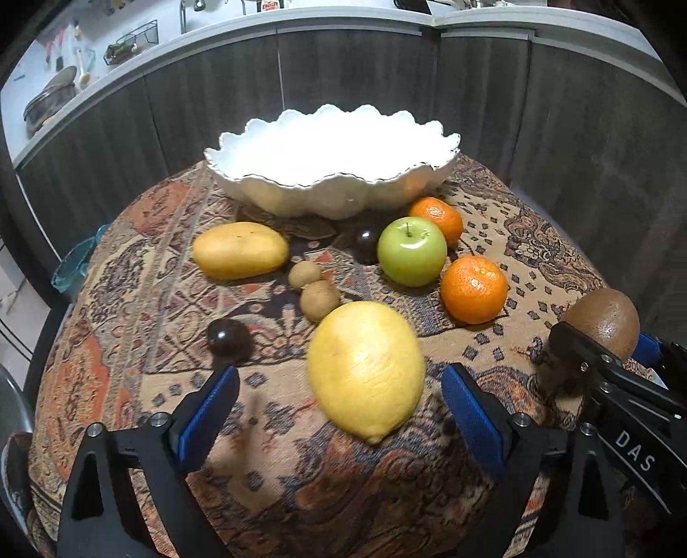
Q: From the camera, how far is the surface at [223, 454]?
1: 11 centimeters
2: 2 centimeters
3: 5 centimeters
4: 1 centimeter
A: 1
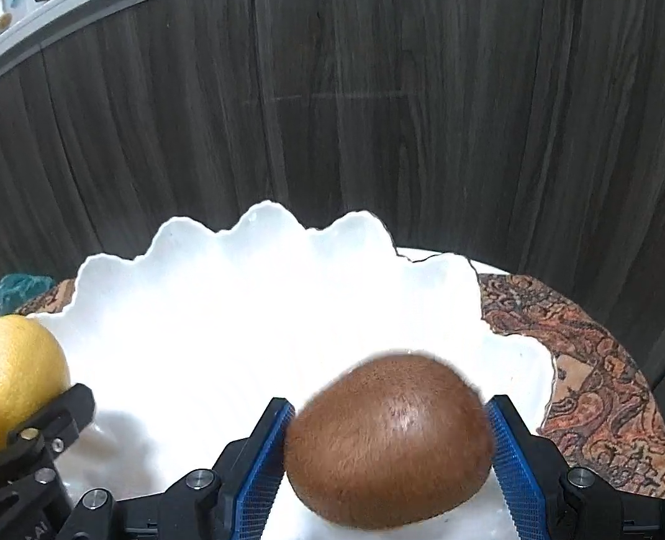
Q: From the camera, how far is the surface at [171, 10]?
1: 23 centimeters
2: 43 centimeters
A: 2
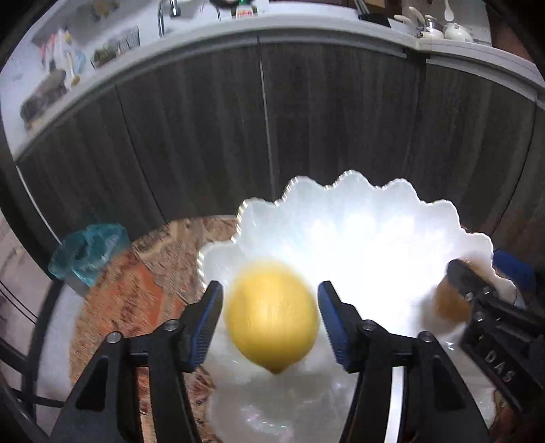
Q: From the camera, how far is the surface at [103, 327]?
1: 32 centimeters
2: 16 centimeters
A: 2
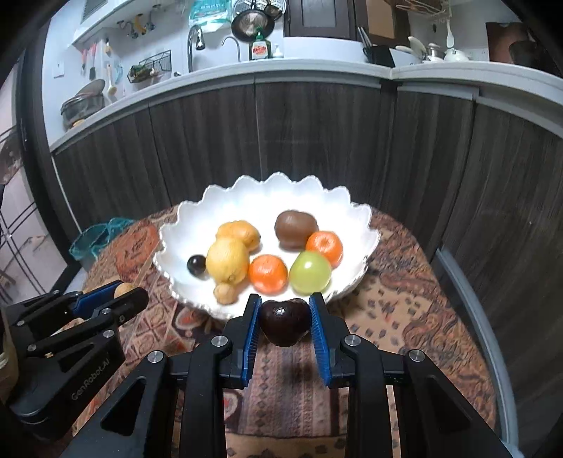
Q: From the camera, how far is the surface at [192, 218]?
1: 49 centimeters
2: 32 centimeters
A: 2
